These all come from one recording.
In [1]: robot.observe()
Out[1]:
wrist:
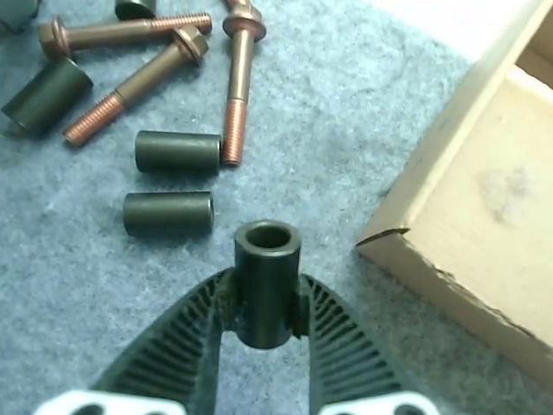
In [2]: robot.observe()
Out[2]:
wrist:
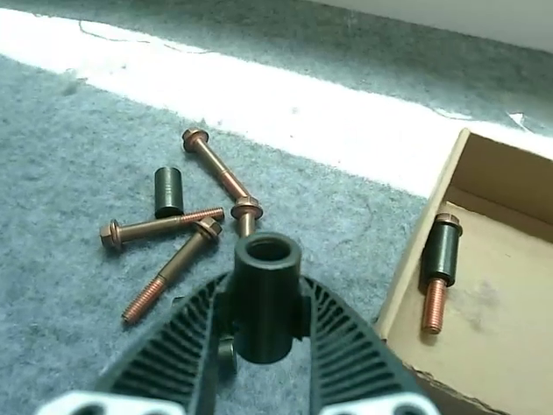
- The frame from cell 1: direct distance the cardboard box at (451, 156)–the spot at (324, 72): 8.7cm
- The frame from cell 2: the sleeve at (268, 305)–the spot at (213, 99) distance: 26.0cm
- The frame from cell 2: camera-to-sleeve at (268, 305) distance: 11.0cm
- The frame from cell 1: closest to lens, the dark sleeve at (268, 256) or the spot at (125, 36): the dark sleeve at (268, 256)
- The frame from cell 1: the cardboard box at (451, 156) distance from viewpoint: 13.6cm
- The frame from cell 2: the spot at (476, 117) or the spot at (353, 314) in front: the spot at (353, 314)
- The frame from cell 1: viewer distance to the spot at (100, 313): 16.2cm
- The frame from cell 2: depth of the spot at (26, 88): 34.2cm
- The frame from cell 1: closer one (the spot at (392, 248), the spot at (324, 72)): the spot at (392, 248)
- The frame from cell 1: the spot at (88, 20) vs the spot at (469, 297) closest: the spot at (469, 297)
